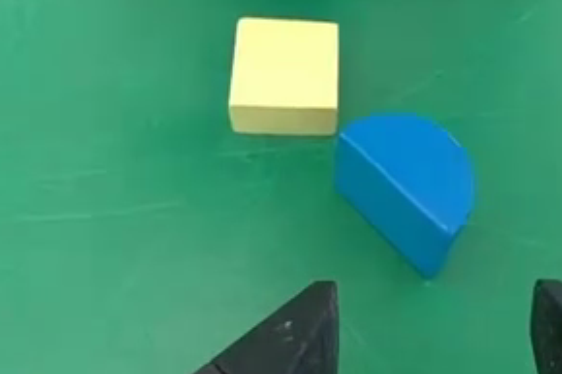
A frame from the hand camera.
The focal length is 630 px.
Operator: Taking the top-left corner as the origin, which would have the maximum y pixel coordinate, the blue half-round block at (405, 190) or the yellow cube at (283, 74)?
[a] the yellow cube [b] the blue half-round block
Robot: [b]
Operator: An arrow drawn on the photo from the yellow cube at (283, 74) to the blue half-round block at (405, 190) points which way horizontally, right or left?
[a] left [b] right
Robot: [b]
Operator: Going to the yellow cube at (283, 74) after the blue half-round block at (405, 190), would the gripper head left or right?
[a] right [b] left
Robot: [b]
